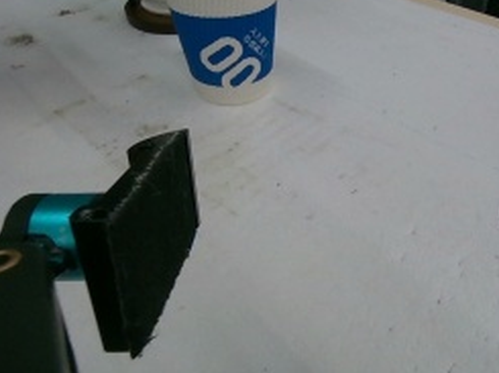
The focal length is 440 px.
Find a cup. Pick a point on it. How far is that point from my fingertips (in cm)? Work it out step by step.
Where the fingertips would meet: pixel (350, 206), depth ≈ 11.2 cm
Cup: pixel (220, 33), depth ≈ 28.3 cm
Ahead = object depth - fingertip depth = 28.3 - 11.2 = 17.1 cm
Right of the fingertips ≈ -6.9 cm
Down from the fingertips ≈ -10.1 cm
Total distance = sqrt(ahead^2 + right^2 + down^2) = sqrt(17.1^2 + (-6.9)^2 + (-10.1)^2) = 21.0 cm
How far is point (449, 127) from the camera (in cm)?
30.7
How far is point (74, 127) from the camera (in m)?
0.304
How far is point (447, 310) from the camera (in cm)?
20.1
